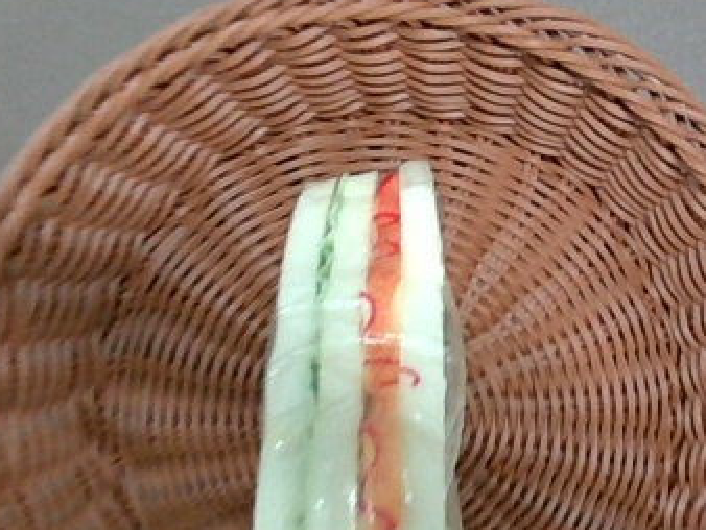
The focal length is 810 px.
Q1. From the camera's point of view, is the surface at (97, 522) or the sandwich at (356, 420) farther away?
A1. the surface at (97, 522)

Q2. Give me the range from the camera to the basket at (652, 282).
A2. 29.6 centimetres

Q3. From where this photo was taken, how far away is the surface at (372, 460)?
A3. 20.2 centimetres

